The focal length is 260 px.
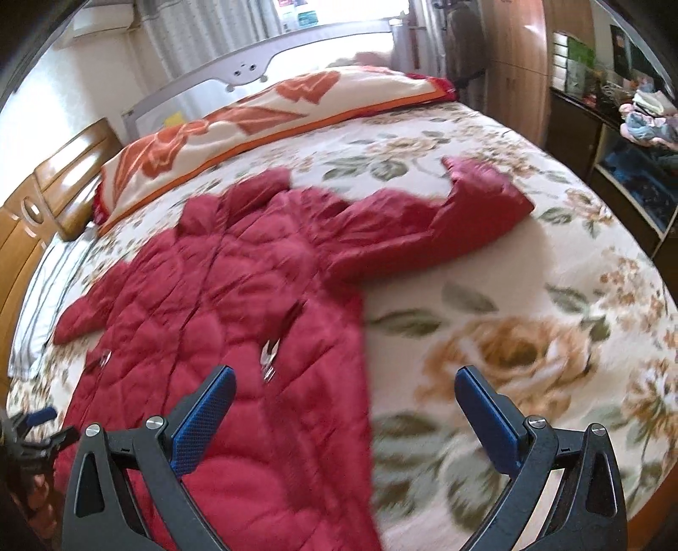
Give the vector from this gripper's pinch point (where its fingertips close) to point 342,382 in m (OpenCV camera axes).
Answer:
(-0.003, 0.036, 0.072)

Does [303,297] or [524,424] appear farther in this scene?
[303,297]

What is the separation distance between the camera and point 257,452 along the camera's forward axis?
0.575ft

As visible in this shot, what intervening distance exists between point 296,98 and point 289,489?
1.030m

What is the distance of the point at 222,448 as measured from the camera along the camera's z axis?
17.5 cm

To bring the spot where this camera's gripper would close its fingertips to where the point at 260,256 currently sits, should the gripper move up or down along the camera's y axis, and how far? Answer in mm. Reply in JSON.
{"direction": "up", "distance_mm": 82}

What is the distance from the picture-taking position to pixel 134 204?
0.708m

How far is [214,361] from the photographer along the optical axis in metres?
0.241

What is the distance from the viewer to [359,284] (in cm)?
30.5

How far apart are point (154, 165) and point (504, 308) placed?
3.745 feet

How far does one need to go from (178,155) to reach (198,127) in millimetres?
172

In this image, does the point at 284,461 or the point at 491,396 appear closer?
the point at 491,396

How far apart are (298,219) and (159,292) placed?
0.248 metres

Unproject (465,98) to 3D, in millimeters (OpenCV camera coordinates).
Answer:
(1017, -1616, 1575)

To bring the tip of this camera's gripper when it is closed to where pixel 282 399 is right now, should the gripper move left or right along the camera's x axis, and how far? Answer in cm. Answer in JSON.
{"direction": "left", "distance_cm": 5.5}

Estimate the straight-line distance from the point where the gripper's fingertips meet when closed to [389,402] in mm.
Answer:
113

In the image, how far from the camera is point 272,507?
0.456ft

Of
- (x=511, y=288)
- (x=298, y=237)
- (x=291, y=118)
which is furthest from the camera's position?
(x=291, y=118)

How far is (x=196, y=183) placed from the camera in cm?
70.0

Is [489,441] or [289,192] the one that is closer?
[489,441]

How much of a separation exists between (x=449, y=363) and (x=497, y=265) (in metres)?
0.142

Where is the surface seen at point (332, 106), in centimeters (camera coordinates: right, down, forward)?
(-4.1, -63.4, 73.4)

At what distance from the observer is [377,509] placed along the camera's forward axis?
154mm

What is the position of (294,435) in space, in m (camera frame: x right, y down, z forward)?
(-0.041, 0.118, 0.187)

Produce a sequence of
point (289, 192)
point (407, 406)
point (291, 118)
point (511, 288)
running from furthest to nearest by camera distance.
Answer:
point (291, 118), point (289, 192), point (511, 288), point (407, 406)

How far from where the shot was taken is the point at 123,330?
0.298 meters

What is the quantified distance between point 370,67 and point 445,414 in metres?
1.279
